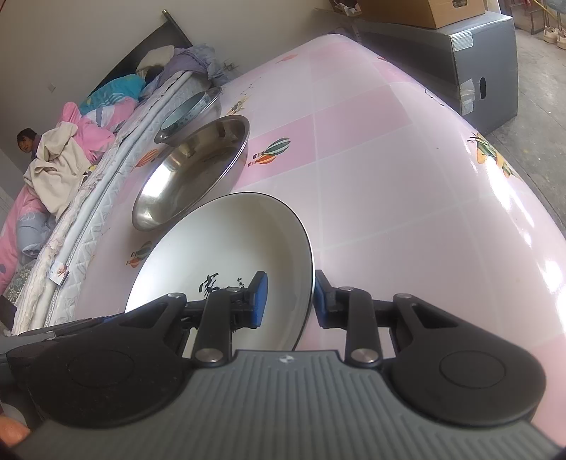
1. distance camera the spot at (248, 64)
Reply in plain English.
176.6 cm or so.
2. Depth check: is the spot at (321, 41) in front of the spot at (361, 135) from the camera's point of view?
no
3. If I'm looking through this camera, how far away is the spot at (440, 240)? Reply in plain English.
That's 14.7 cm.
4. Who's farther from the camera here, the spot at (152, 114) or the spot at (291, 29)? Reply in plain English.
That's the spot at (291, 29).
